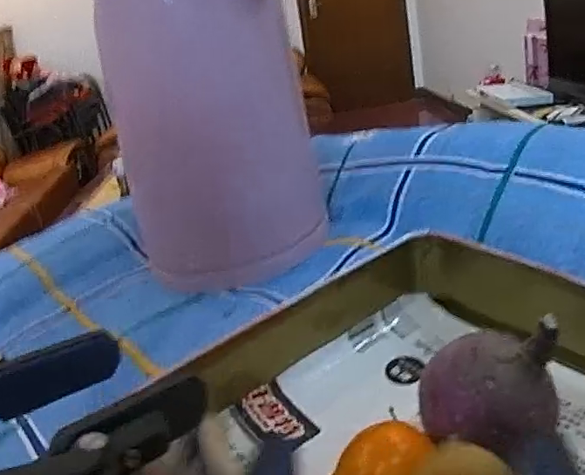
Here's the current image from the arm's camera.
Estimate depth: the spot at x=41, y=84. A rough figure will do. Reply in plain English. It's roughly 3.7m from the lens.
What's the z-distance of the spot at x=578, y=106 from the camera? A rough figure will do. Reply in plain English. Its depth is about 1.8m.
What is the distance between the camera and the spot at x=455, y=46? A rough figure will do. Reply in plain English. Approximately 3.4m.
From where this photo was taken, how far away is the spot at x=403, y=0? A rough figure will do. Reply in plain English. Roughly 4.1m.
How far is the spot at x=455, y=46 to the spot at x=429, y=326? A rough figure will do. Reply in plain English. approx 3.6m
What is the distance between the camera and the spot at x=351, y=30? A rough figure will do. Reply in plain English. Somewhere near 4.2m.
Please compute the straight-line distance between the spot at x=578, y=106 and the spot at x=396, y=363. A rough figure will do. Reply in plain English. The distance is about 1.9m.
